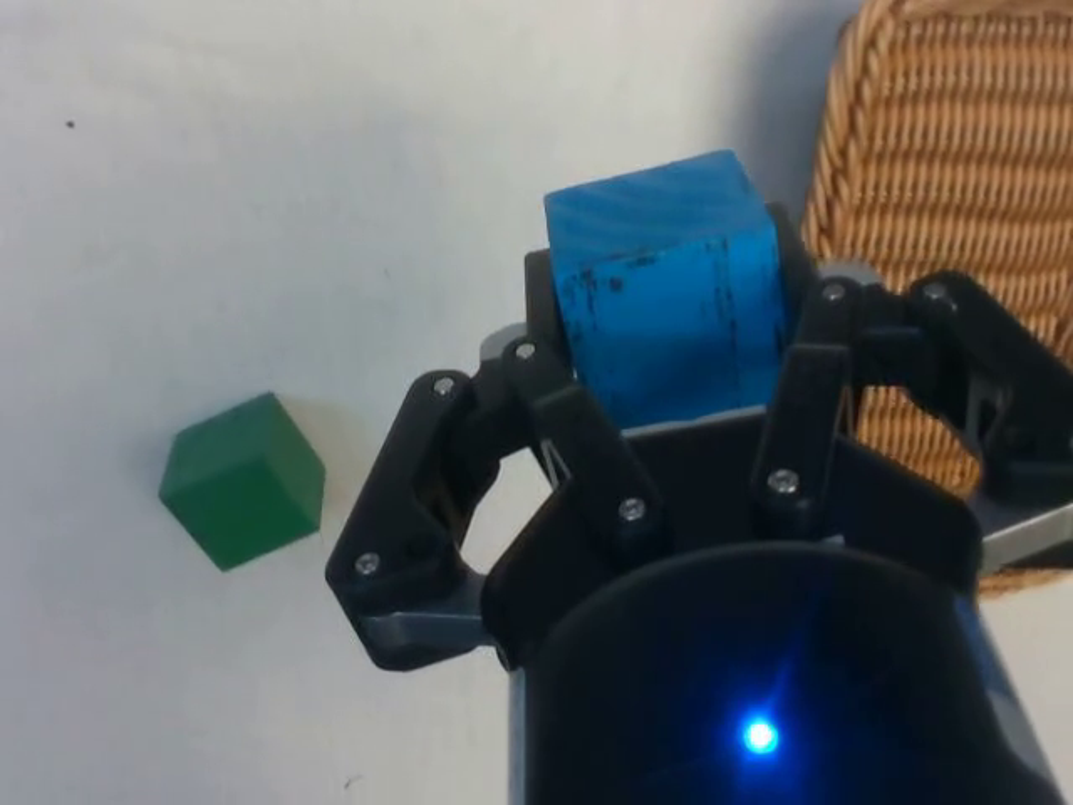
Question: open gripper how much for the green cube? Round it.
Answer: 3 in.

